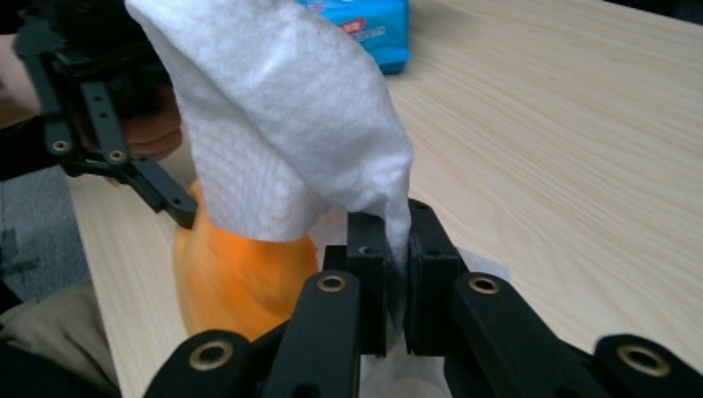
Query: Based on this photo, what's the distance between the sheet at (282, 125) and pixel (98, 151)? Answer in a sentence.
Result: Taking depth into account, the sheet at (282, 125) and pixel (98, 151) are 14.5 cm apart.
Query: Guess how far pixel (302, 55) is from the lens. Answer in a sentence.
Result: Along the camera's viewing axis, pixel (302, 55) is 7.7 cm out.
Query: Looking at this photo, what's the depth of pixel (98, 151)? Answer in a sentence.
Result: The depth of pixel (98, 151) is 17.5 cm.
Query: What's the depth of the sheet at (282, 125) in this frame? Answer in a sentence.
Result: From where the picture was taken, the sheet at (282, 125) is about 7.9 cm away.
